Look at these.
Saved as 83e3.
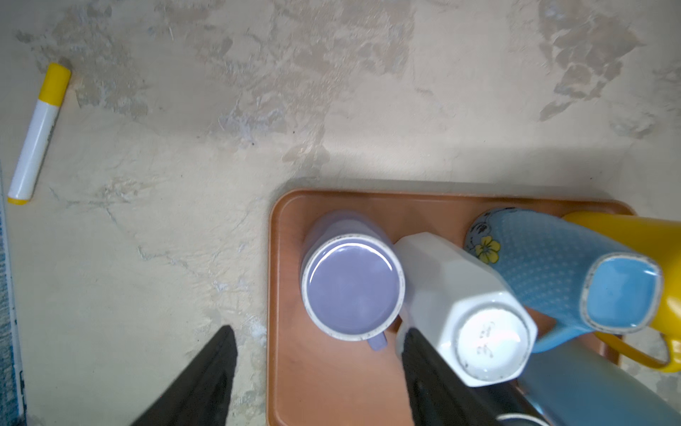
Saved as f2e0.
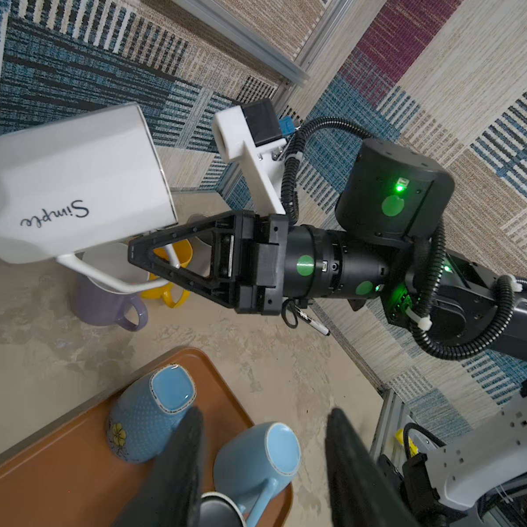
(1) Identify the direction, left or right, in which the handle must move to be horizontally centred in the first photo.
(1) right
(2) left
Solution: 2
